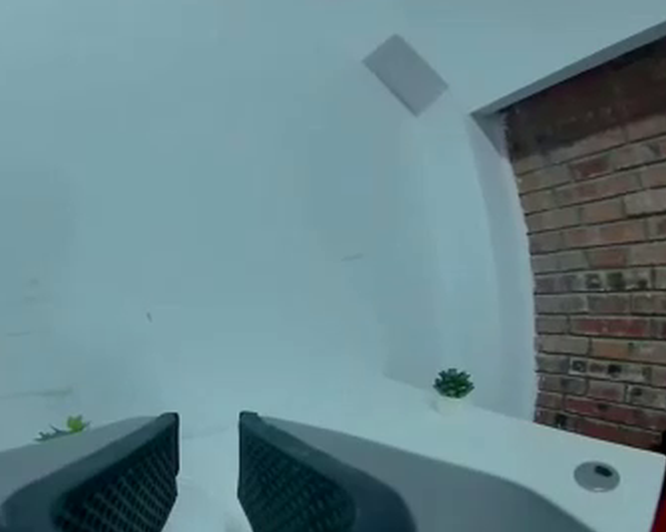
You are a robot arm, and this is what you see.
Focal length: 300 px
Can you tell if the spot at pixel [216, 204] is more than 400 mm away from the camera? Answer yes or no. yes
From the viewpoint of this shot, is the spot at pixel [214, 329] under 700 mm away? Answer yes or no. yes
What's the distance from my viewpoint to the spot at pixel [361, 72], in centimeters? 81.0 cm
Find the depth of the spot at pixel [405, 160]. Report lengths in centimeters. 86.5 cm
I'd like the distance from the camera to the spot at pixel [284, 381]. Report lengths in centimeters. 59.0 cm
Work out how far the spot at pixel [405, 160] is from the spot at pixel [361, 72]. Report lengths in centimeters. 27.4 cm
